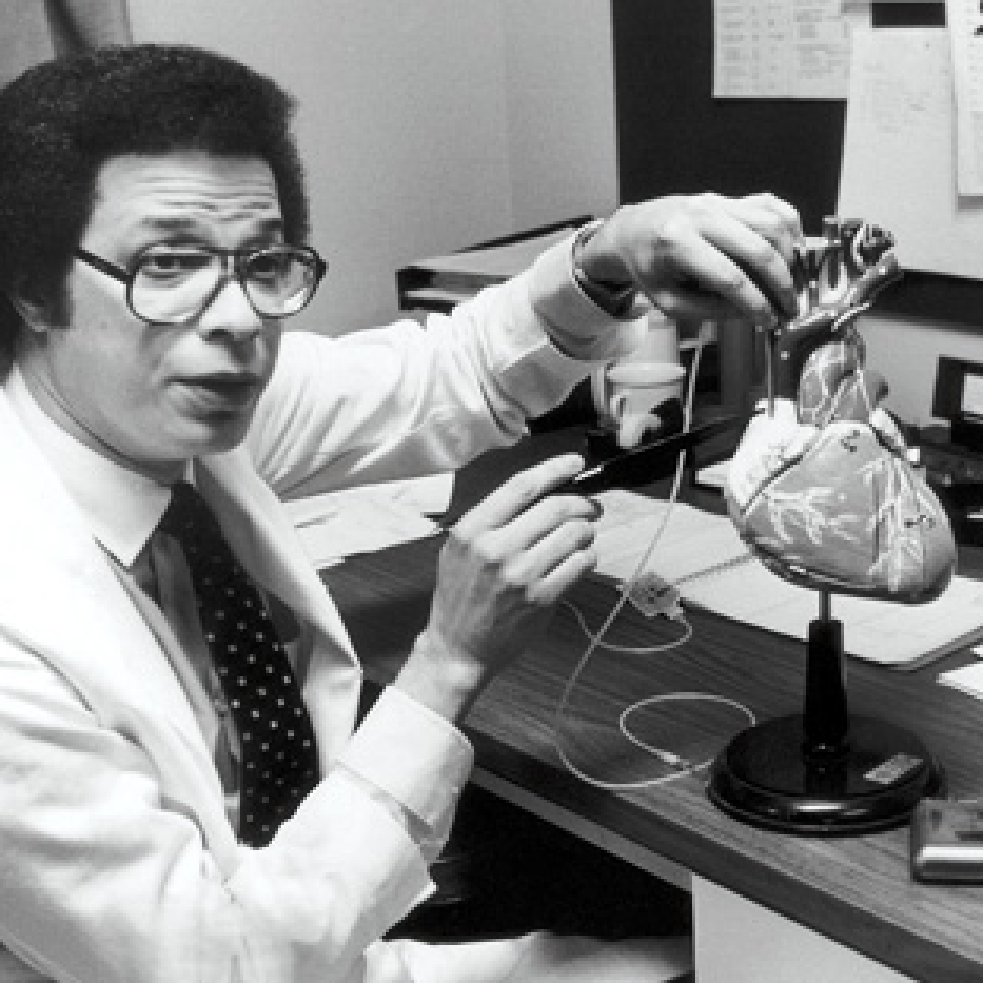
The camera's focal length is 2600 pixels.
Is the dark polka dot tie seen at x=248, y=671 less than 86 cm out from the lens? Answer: no
